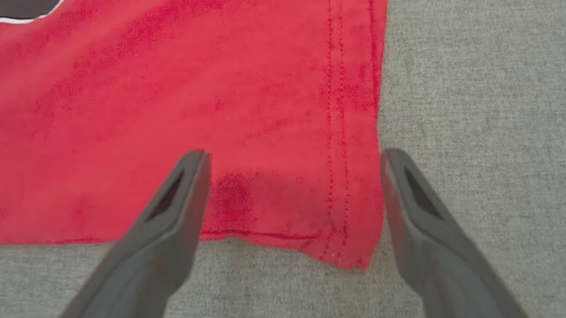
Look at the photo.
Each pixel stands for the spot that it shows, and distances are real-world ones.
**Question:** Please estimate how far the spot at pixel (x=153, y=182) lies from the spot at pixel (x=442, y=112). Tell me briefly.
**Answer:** Roughly 10.6 cm in a straight line.

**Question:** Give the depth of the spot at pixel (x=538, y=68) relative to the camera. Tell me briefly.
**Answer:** The depth is 15.2 cm.

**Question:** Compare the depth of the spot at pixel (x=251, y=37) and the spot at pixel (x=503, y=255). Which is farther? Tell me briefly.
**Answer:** Farther: the spot at pixel (x=251, y=37)

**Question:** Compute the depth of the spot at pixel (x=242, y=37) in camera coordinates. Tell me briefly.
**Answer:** Its depth is about 17.3 cm.

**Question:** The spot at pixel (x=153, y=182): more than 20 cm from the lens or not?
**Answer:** Nope

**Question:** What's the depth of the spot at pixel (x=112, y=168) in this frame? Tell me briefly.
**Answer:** I'd say 15.9 cm.

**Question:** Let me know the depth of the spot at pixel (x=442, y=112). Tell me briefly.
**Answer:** About 15.2 cm.

